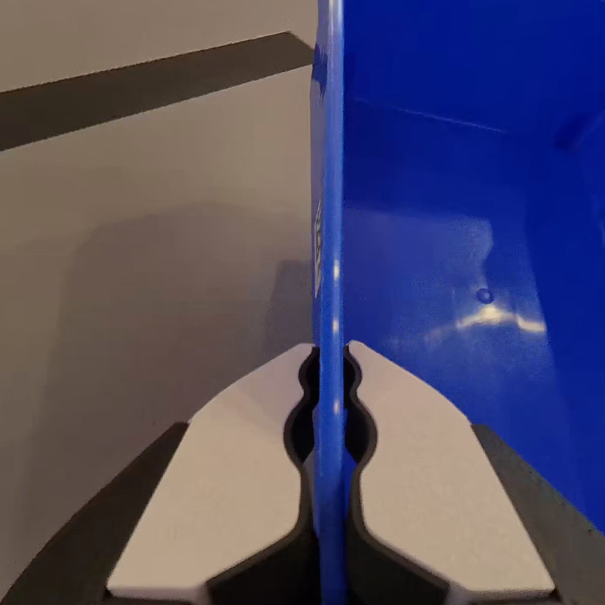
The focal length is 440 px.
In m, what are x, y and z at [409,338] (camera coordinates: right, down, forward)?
(0.053, 0.020, 0.214)

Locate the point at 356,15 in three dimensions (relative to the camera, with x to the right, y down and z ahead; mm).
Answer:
(30, -144, 263)

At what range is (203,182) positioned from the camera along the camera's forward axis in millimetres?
314

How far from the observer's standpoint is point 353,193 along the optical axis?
0.258 meters

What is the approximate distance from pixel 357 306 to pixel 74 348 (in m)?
0.137

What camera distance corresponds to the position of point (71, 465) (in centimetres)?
18.2

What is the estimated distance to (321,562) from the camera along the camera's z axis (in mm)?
90

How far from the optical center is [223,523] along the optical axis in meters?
0.067

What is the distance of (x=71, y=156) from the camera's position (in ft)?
0.982

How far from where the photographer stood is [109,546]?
0.065 m

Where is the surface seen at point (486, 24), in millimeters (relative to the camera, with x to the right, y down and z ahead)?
(100, -143, 263)

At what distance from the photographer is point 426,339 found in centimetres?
21.5

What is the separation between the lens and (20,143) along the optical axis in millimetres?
296
